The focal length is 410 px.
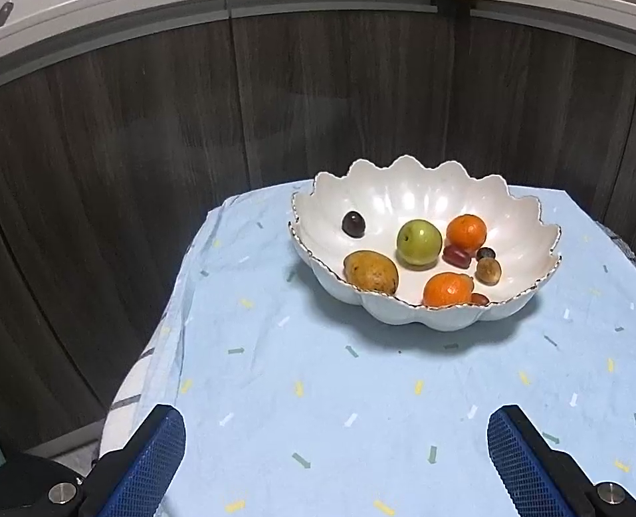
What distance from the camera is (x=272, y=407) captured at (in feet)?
0.982

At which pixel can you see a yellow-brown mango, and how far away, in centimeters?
(371, 270), 36.5 centimeters

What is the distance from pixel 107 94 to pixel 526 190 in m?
0.626

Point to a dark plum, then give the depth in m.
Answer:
(353, 224), 0.465 m

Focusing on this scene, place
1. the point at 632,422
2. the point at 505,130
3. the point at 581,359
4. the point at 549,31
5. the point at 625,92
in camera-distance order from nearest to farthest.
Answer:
1. the point at 632,422
2. the point at 581,359
3. the point at 625,92
4. the point at 549,31
5. the point at 505,130

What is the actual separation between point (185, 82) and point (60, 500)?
55.5 centimetres

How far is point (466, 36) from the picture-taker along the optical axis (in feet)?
2.175

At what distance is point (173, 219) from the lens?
0.608m

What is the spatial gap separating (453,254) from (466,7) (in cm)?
53.6

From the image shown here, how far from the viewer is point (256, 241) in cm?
48.4

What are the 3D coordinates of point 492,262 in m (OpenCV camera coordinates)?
(0.177, 0.001, 0.392)

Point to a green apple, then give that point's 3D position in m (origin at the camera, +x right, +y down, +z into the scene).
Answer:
(418, 242), at (0.101, -0.017, 0.405)

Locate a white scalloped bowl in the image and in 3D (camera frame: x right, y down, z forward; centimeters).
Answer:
(533, 243), at (23.2, -2.0, 40.0)

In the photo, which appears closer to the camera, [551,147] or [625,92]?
[625,92]

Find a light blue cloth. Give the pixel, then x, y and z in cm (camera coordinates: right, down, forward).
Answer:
(407, 443), at (6.4, 13.3, 26.8)

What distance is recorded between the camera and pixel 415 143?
785 mm

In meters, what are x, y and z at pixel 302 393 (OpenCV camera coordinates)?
(-0.013, 0.106, 0.310)

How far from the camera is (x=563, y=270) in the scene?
1.379 feet

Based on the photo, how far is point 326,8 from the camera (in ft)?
1.814

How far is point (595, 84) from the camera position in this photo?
18.76 inches

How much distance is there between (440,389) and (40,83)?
22.61 inches

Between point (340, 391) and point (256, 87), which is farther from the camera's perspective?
point (256, 87)
